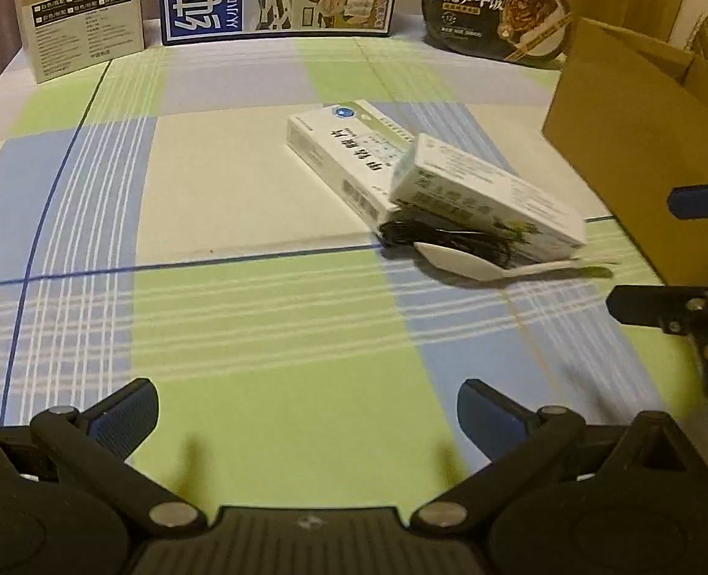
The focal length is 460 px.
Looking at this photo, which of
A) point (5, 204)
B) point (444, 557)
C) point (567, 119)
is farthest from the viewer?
point (567, 119)

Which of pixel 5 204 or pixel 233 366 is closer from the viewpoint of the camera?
pixel 233 366

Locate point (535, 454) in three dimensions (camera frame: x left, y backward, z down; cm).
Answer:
(-3.5, -7.9, 3.2)

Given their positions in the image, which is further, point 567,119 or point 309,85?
point 309,85

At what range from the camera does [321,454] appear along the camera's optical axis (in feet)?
0.642

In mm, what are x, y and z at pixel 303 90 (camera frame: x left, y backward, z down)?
(44, -400, -184)

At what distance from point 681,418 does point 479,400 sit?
202 millimetres

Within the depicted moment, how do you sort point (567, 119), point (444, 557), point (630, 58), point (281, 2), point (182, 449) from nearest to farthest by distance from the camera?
point (444, 557) < point (182, 449) < point (630, 58) < point (567, 119) < point (281, 2)

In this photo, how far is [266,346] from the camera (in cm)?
22.8

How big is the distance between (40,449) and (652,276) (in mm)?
382

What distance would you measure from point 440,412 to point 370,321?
6.2 cm

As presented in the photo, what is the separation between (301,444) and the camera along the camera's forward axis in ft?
0.648

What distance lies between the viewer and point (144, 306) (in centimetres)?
23.1

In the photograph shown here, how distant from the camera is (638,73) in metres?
0.278

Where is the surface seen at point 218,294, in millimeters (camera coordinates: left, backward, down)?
(74, -244, 4)

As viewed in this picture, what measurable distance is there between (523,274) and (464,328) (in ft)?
0.197

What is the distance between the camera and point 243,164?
0.319m

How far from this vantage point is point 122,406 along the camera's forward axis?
11.6 centimetres

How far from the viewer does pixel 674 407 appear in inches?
9.13

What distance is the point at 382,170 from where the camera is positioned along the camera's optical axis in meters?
0.293

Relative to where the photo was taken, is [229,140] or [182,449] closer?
[182,449]

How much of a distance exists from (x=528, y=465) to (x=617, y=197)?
1.123 ft

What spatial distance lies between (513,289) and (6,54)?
152.3 cm
